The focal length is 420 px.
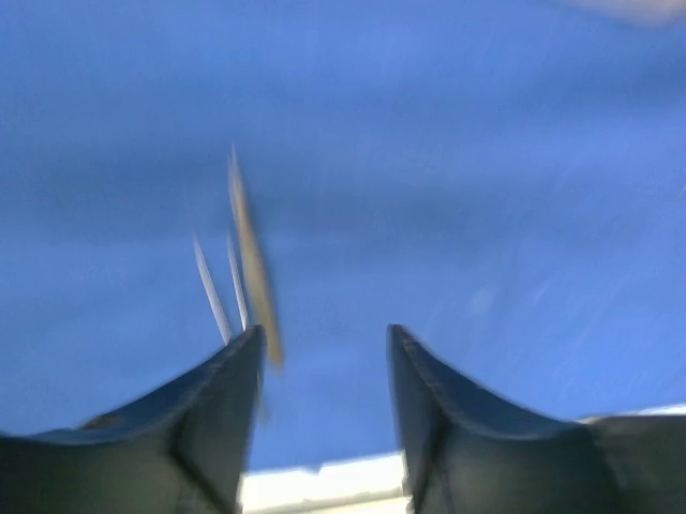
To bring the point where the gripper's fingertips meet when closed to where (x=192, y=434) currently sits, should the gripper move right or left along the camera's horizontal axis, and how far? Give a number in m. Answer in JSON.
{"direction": "left", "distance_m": 0.020}

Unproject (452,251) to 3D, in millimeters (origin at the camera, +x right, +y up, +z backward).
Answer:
(61, 6, -249)

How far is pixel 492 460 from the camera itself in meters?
0.05

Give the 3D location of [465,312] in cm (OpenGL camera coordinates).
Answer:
(7.4, -3.3, -26.8)

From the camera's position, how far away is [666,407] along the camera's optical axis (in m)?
0.34

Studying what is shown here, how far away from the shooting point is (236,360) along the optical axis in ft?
0.35

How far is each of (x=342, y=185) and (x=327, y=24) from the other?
2.92 inches

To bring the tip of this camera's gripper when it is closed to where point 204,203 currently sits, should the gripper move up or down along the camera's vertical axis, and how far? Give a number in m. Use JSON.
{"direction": "up", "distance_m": 0.053}

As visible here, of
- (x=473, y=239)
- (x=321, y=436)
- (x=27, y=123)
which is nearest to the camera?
(x=27, y=123)

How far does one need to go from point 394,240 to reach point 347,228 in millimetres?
29

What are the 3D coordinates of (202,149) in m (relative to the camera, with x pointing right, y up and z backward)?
(-0.070, 0.053, -0.198)

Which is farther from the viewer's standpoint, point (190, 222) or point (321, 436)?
point (321, 436)

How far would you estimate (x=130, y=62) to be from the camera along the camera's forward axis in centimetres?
18.0

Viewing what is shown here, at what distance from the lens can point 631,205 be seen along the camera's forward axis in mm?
254

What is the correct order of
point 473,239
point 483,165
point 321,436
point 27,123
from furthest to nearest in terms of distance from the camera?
1. point 321,436
2. point 473,239
3. point 483,165
4. point 27,123

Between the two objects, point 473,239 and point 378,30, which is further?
point 473,239

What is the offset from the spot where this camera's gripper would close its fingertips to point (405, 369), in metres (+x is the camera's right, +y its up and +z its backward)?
(0.022, -0.003, 0.043)

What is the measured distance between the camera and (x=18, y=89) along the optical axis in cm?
17.8

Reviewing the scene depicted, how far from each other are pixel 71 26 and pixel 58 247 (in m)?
0.10

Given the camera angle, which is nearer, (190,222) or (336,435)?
(190,222)

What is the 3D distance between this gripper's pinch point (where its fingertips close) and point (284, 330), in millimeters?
108

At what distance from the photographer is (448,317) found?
26.8 centimetres

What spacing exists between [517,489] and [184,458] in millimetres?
53

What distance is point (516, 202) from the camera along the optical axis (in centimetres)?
24.0

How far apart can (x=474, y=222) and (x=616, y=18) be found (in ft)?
0.41

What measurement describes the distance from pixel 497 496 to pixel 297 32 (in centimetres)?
19.2

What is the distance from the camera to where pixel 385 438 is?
29.8cm
